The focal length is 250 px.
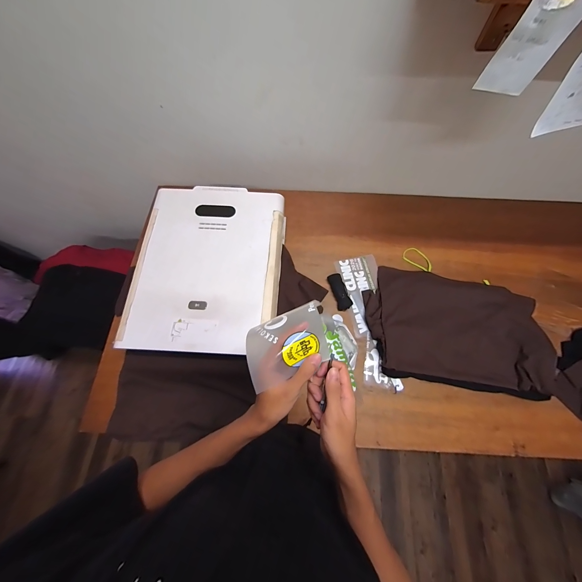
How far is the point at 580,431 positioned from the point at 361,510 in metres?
0.863

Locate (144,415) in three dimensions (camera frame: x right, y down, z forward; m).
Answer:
(-0.410, 0.349, 0.690)

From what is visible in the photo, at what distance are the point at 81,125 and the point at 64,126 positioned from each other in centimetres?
6.9

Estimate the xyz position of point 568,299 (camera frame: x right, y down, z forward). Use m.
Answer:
(0.969, 0.029, 0.859)

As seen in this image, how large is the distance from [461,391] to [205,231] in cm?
90.5

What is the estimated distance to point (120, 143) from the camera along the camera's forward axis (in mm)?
1265

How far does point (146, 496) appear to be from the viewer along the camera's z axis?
336mm

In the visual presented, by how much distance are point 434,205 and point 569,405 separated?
2.615ft

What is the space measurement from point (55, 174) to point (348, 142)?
1.335 m

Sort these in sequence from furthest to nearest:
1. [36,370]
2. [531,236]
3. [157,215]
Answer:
[36,370]
[531,236]
[157,215]

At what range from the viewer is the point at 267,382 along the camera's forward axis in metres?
0.334

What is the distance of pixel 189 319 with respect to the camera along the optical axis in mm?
639

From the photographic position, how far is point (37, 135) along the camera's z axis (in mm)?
973

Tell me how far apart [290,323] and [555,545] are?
6.830 ft

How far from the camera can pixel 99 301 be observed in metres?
1.437

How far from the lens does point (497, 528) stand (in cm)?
129.3

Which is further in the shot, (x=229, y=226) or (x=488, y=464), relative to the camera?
(x=488, y=464)

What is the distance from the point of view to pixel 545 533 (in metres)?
1.282

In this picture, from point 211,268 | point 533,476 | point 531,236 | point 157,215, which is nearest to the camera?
point 211,268

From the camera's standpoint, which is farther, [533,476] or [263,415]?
[533,476]

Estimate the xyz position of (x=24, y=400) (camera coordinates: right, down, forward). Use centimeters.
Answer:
(-150.3, 61.6, 139.0)

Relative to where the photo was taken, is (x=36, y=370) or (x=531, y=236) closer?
(x=531, y=236)

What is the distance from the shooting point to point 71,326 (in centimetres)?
140.1
